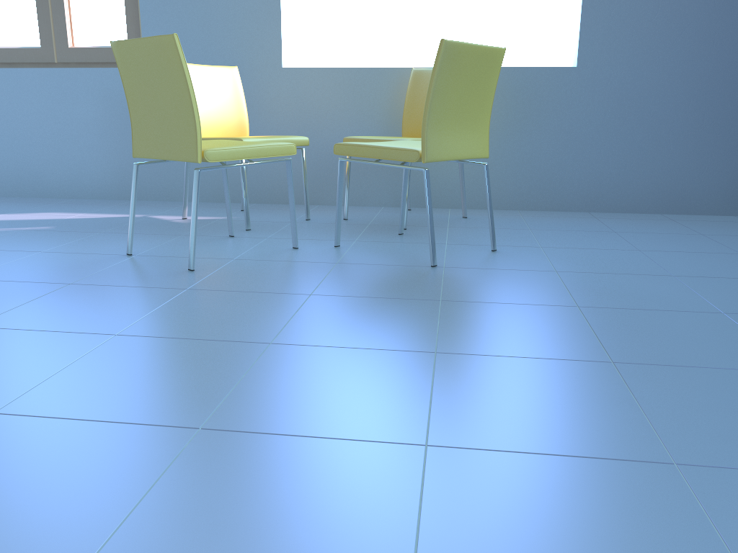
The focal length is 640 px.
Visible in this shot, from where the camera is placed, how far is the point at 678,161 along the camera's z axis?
3162 mm

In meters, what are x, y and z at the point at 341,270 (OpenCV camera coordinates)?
(-0.09, -0.02, 2.02)

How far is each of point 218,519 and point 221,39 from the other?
3022mm

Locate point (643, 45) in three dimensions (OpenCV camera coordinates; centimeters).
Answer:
(131, -111, 306)

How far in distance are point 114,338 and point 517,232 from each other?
179 centimetres

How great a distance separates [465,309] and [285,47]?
7.41ft

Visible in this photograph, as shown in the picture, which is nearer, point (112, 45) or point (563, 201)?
point (112, 45)

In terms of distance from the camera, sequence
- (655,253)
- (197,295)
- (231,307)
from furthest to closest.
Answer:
1. (655,253)
2. (197,295)
3. (231,307)

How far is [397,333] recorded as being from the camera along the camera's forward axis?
1442 millimetres

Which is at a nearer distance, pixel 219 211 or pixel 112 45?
pixel 112 45

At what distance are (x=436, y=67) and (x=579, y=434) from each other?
1.30 metres

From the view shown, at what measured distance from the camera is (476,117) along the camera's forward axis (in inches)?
84.4

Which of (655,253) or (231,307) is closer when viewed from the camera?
(231,307)

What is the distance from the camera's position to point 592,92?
3.14 m

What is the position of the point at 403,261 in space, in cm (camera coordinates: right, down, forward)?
(12, -5, 214)

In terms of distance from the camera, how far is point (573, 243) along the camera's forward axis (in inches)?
97.7

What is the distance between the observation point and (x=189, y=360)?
1273mm

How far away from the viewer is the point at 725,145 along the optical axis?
10.2 feet

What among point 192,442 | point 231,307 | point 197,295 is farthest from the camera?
point 197,295

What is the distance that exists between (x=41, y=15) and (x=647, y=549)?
152 inches

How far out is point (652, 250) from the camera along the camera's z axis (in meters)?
2.36

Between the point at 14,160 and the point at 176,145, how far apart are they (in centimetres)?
220

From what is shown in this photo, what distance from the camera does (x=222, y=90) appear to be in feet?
9.77
